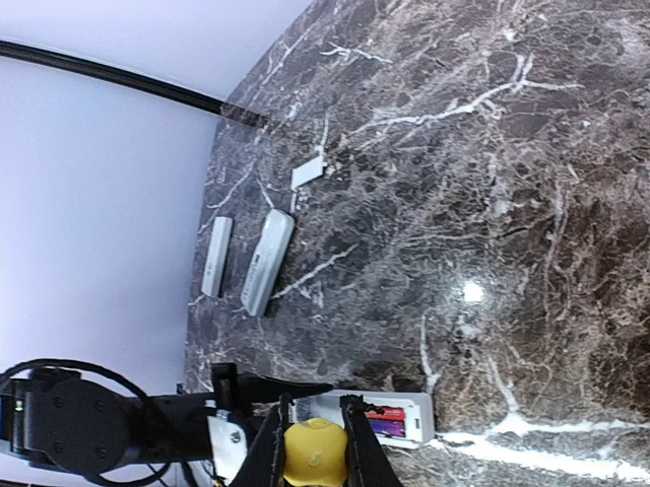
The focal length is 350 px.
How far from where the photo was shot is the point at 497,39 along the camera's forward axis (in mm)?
210

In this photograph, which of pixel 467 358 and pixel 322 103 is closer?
pixel 467 358

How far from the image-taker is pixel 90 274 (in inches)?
25.47

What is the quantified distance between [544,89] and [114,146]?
84.4cm

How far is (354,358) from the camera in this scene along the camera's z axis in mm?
281

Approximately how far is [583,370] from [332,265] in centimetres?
23.5

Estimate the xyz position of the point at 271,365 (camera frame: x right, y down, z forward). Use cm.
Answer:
(-5.1, 14.2, 38.8)

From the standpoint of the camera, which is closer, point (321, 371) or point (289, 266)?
point (321, 371)

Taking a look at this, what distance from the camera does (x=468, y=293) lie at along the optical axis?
207mm

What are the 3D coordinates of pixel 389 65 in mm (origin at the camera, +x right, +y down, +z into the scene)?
(74, -180, 313)

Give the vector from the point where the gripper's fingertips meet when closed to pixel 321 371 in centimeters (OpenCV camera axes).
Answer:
(0.5, 6.8, 21.8)

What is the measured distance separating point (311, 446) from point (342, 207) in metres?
0.276

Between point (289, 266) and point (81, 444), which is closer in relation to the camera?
point (81, 444)

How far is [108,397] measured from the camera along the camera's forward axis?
0.516ft

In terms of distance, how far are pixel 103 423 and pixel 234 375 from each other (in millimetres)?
110

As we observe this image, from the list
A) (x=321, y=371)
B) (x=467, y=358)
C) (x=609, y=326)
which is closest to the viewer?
(x=609, y=326)

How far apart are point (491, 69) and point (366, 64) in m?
0.167

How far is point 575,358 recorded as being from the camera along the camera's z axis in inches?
5.55

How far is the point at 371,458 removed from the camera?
66 mm

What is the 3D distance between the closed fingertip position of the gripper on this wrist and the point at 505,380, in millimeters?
138

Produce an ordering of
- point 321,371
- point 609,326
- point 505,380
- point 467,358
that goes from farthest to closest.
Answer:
point 321,371 > point 467,358 > point 505,380 > point 609,326

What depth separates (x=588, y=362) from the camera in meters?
0.134

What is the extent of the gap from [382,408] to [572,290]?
0.143 m

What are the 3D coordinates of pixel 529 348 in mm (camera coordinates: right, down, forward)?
(121, 59, 165)

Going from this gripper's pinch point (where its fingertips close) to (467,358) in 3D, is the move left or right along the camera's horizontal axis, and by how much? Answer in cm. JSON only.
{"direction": "right", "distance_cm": 9.5}

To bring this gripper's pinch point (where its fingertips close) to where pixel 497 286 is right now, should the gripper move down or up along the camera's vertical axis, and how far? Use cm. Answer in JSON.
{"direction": "up", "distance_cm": 2.6}

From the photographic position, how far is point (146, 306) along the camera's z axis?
0.703 m
